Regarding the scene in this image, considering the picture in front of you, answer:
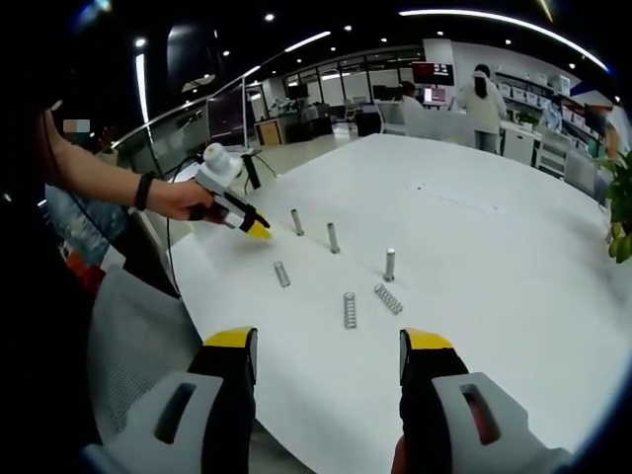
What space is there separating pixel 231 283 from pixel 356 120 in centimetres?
479.4

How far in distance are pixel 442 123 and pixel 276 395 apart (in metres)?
1.427

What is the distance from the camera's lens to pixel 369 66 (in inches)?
165.48

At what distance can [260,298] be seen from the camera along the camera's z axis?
319 millimetres

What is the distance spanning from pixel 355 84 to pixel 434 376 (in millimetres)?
6472

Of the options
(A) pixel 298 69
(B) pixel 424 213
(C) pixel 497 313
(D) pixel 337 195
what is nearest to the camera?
(C) pixel 497 313

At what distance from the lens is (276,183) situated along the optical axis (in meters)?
0.699

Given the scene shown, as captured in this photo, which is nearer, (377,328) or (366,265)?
(377,328)

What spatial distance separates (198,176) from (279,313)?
25.8 cm

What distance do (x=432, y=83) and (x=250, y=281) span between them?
352.6 cm

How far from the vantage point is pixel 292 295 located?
0.313 m

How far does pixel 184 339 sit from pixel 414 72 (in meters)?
3.720

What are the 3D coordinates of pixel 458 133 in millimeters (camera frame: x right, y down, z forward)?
(815, -652, 952)

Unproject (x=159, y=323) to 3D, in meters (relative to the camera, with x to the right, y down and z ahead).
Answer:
(-0.272, 0.136, 0.246)

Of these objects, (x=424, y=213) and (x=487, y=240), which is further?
(x=424, y=213)

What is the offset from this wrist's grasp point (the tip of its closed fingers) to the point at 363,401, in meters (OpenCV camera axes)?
(0.039, 0.113, 0.051)

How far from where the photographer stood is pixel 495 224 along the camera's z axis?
34.2 centimetres

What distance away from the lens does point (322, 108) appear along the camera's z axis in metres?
4.759

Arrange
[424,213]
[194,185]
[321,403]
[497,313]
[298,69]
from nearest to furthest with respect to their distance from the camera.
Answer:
[321,403] → [497,313] → [194,185] → [424,213] → [298,69]

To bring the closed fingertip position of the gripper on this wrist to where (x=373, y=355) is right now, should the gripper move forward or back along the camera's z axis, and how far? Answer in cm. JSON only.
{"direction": "forward", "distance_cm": 9.3}

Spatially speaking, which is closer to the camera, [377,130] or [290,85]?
[377,130]

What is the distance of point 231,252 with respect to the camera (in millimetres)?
430

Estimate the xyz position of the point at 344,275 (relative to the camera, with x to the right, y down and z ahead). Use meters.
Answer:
(0.032, 0.054, 0.328)

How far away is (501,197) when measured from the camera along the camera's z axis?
0.415 m

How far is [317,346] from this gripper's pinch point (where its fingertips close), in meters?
0.138

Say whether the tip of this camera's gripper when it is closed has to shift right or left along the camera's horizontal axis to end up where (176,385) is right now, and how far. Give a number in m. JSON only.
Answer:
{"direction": "left", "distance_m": 0.056}

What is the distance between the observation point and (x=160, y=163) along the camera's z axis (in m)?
4.149
